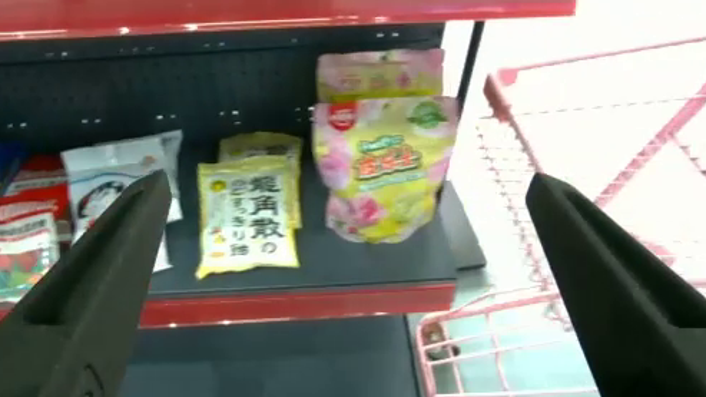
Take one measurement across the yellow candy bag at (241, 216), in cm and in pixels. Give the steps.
Physical span ≈ 11.9 cm
Edges: (203, 219), (289, 213)
Apparent span = sqrt((289 - 203)^2 + (219 - 213)^2) = 86 px
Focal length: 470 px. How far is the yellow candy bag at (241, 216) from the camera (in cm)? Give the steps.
Distance from the camera = focal length * physical span / apparent span = 470 * 11.9 / 86 = 65.0 cm
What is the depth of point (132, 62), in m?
0.684
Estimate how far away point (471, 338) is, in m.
1.067
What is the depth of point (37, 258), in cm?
62.4
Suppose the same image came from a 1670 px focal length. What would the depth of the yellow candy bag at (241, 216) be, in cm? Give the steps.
Distance from the camera = focal length * physical span / apparent span = 1670 * 11.9 / 86 = 231.1 cm
